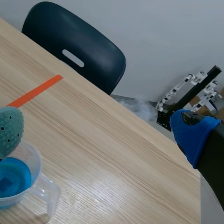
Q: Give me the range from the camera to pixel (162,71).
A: 64.3 inches
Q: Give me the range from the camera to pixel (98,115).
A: 20.5 inches
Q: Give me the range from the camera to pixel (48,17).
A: 26.7 inches
